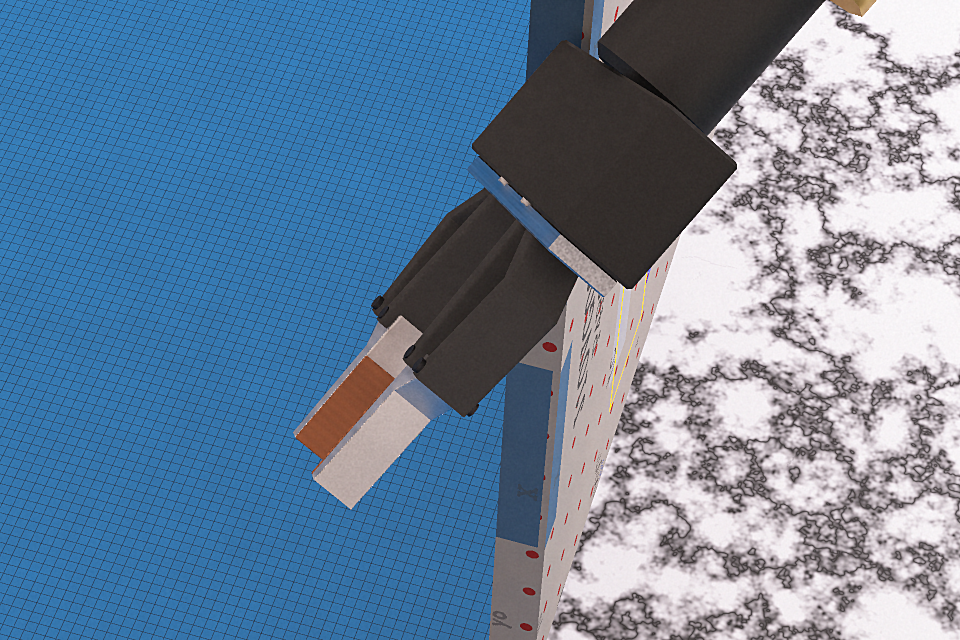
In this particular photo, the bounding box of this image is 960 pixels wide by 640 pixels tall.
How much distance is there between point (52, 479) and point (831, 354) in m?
1.147

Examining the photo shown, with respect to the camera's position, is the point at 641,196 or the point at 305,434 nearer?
the point at 641,196

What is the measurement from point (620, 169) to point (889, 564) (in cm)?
51.8

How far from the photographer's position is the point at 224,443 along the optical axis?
235.6cm

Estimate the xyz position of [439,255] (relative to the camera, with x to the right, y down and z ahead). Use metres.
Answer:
(-0.012, -0.019, 0.850)

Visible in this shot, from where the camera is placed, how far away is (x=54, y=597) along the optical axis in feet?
7.408

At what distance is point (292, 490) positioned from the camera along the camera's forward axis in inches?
91.70

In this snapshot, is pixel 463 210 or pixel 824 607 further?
pixel 824 607

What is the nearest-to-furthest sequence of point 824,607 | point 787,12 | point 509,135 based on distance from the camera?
point 787,12 → point 509,135 → point 824,607

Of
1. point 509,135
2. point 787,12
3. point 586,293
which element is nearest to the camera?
point 787,12

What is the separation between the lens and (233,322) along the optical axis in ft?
7.990

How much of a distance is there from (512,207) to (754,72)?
0.261 ft

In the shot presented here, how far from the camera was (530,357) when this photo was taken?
102.6 centimetres

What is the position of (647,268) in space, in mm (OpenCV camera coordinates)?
(45, -14, 767)

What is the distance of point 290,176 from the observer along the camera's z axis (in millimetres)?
2540

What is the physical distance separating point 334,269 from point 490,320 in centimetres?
169.6

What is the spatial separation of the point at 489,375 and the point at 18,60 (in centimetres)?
189.2

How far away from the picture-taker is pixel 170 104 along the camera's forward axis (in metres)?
2.589

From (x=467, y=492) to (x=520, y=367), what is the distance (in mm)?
1307

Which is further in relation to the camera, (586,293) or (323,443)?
(586,293)

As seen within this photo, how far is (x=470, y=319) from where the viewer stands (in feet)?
2.580

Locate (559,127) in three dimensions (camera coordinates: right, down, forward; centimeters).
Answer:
(2.3, -5.6, 82.7)

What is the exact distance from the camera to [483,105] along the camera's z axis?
260.0cm
